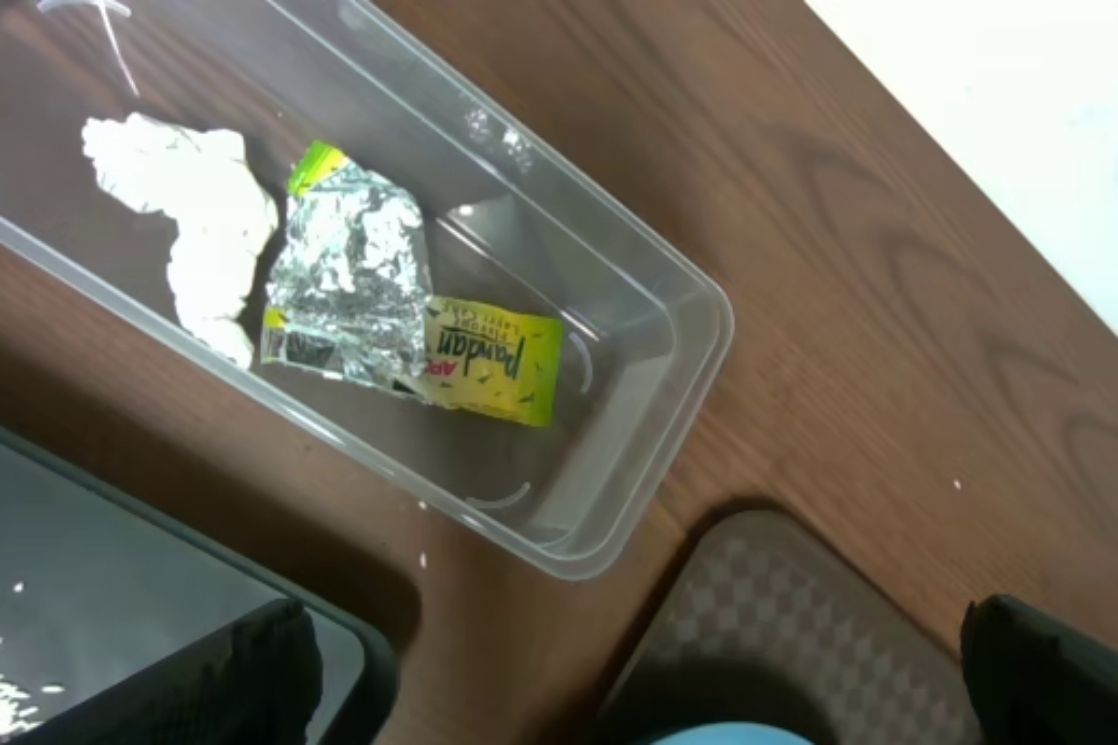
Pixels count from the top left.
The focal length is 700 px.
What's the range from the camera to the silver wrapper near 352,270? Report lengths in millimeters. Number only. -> 290
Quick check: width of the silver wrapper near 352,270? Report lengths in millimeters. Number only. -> 62
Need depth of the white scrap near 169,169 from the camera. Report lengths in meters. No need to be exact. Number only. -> 0.26
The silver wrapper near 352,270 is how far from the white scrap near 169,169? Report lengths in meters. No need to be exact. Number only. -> 0.07
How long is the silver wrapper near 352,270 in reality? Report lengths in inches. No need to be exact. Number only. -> 3
